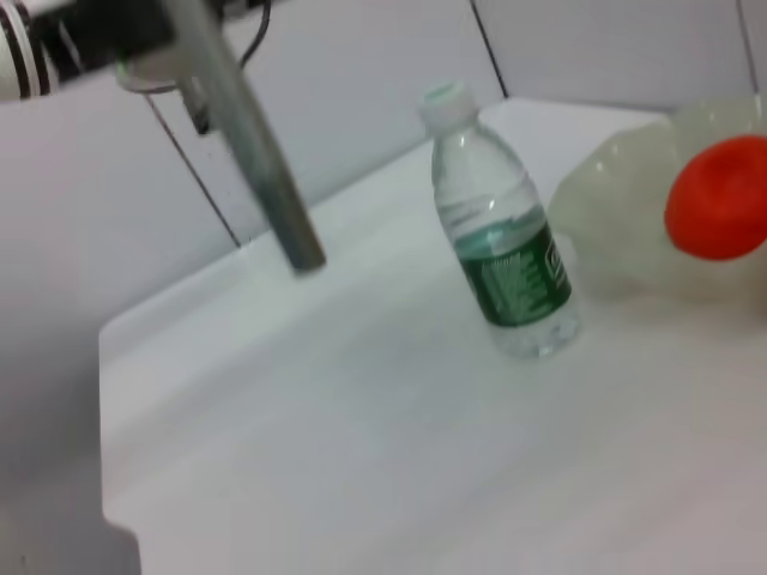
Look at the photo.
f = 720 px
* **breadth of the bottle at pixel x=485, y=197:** 5.7 centimetres.
